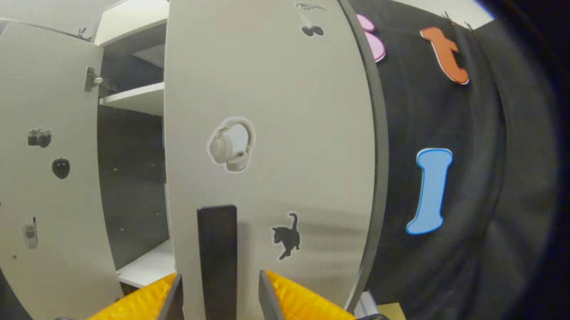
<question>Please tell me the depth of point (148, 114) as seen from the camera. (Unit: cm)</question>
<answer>55.0 cm</answer>
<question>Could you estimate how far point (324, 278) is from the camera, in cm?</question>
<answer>28.9 cm</answer>
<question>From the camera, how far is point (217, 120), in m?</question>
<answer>0.228 m</answer>
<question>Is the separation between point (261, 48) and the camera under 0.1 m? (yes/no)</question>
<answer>no</answer>
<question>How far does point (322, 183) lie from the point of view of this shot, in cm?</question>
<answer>27.7 cm</answer>
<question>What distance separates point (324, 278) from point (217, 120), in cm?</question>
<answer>27.4 cm</answer>
